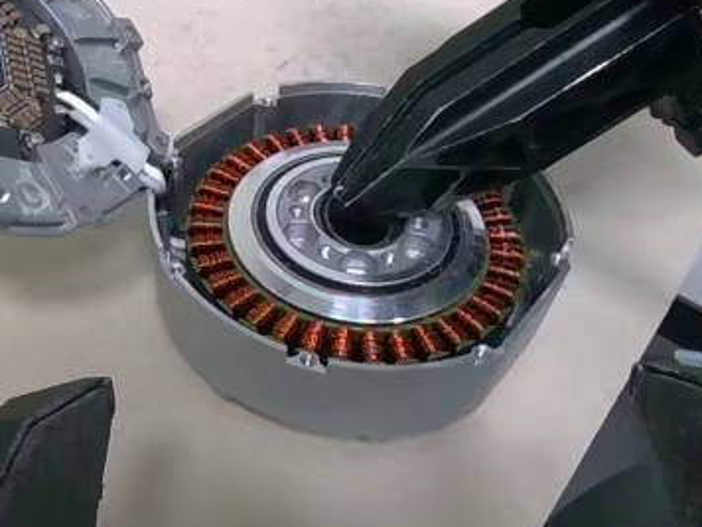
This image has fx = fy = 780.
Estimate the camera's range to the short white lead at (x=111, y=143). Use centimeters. 15.0 centimeters
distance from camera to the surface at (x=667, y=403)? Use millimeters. 100 millimeters
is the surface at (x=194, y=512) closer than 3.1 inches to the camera no
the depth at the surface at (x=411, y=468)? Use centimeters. 15.7 centimeters
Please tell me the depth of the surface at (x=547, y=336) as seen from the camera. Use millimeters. 188 millimeters
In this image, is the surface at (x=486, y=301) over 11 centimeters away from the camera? yes
